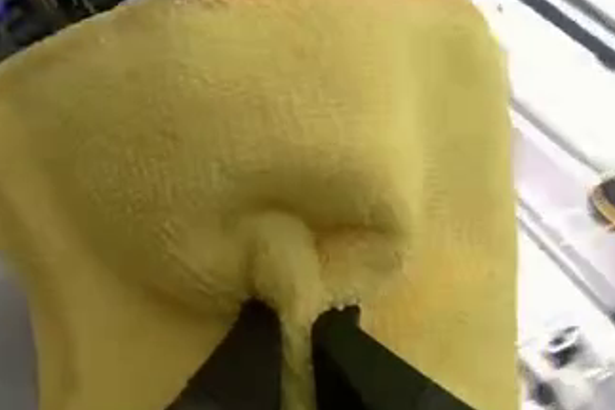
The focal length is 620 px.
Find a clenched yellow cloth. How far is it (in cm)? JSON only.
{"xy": [259, 170], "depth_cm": 9.7}
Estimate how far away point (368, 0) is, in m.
0.102
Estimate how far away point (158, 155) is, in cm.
10.0
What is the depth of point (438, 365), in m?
0.104
